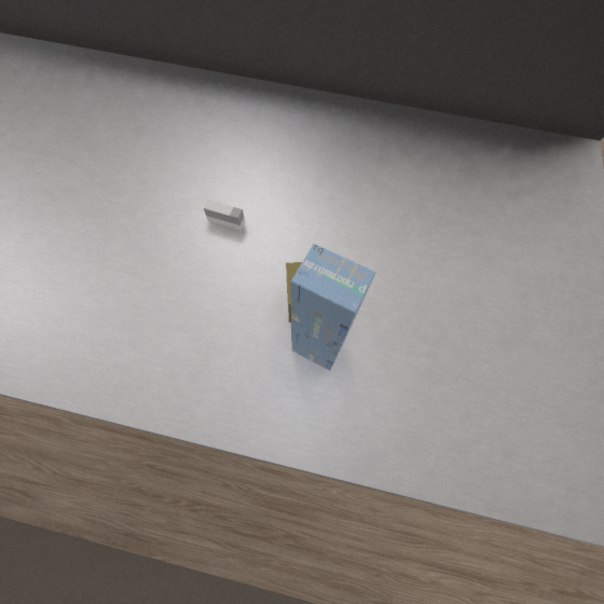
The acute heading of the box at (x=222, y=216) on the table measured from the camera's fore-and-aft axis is 75 deg.
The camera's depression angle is 67 deg.
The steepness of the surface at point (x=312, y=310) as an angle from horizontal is 90 deg.
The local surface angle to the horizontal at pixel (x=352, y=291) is 0 deg.
